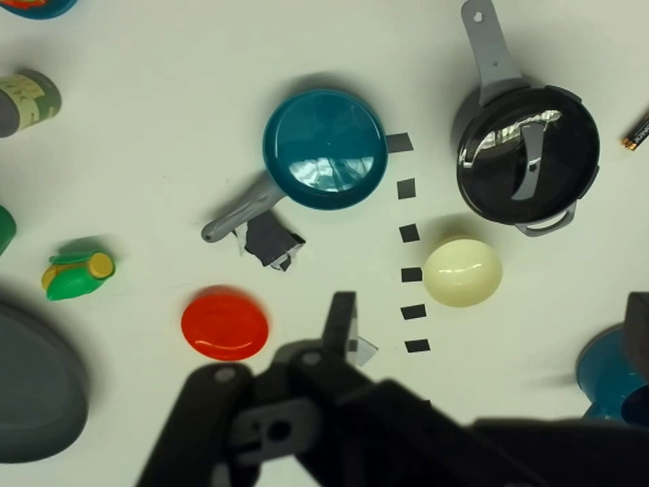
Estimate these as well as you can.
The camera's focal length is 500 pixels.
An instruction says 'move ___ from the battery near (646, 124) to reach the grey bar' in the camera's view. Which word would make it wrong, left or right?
right

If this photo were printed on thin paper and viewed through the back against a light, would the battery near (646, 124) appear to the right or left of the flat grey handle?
left

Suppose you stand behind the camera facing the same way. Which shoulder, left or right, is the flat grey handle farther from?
left

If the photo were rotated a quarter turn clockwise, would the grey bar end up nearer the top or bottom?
bottom

